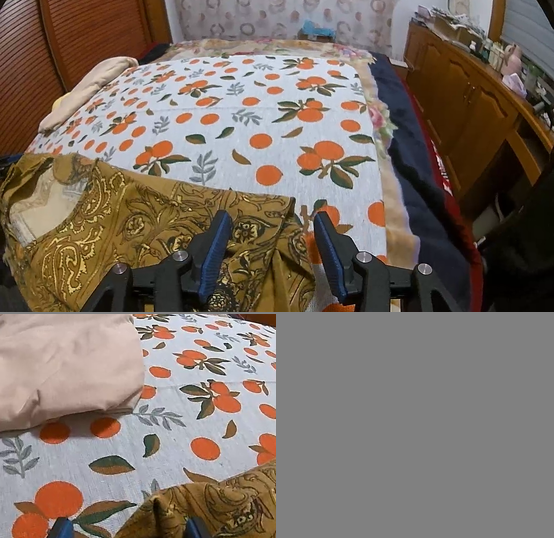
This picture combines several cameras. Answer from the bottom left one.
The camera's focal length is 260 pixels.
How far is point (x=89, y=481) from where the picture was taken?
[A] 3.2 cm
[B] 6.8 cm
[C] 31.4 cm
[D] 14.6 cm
D
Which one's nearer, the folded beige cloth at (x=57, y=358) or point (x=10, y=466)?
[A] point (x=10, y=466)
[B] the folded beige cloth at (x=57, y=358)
A
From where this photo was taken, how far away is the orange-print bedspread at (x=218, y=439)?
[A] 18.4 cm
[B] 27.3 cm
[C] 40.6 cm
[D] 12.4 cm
A
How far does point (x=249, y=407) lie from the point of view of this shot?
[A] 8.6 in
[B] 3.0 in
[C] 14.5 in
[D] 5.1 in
A
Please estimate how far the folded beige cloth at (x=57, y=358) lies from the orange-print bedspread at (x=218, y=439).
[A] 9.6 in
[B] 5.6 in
B
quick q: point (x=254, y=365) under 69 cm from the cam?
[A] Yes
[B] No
A
